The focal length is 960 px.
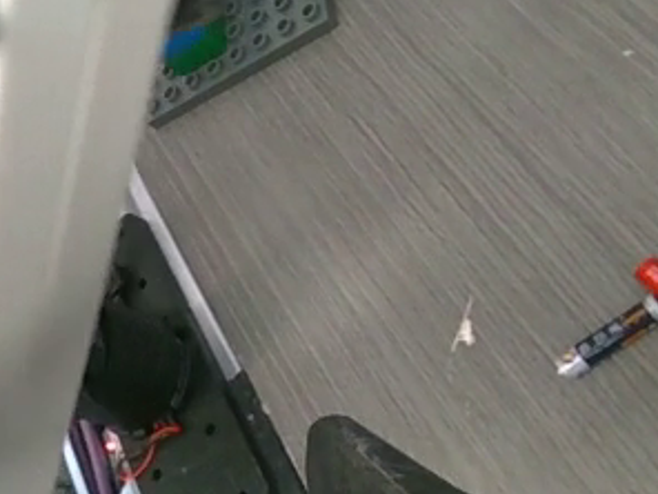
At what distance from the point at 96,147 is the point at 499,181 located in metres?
0.347

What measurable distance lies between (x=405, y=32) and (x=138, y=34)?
0.404 meters

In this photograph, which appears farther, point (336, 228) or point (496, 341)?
point (336, 228)

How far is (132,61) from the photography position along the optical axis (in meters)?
0.100

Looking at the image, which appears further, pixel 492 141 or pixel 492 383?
pixel 492 141

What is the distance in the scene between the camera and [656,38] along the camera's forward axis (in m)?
0.419

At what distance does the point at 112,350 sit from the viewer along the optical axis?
17.29 inches

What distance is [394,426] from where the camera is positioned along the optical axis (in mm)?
427

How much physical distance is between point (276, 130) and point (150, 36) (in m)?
0.421

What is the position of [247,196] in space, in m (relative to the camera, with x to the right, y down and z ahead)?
(-0.045, -0.026, 0.517)

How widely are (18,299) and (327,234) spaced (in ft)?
1.198

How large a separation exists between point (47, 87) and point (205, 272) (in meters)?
0.422

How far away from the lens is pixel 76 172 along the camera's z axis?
106mm

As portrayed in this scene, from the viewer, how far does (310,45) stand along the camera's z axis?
0.523 meters

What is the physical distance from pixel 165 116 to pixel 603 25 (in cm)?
24.3

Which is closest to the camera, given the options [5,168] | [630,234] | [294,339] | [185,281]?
[5,168]

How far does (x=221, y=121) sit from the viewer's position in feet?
1.783

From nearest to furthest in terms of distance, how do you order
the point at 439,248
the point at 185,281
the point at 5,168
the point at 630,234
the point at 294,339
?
1. the point at 5,168
2. the point at 630,234
3. the point at 439,248
4. the point at 294,339
5. the point at 185,281

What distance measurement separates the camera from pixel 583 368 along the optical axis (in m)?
0.388

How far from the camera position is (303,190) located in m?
0.496

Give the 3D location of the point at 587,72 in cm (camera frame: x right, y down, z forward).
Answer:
(10.1, -7.0, 43.1)

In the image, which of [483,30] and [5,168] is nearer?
[5,168]

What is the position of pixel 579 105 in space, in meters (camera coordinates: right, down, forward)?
(0.098, -0.057, 0.429)
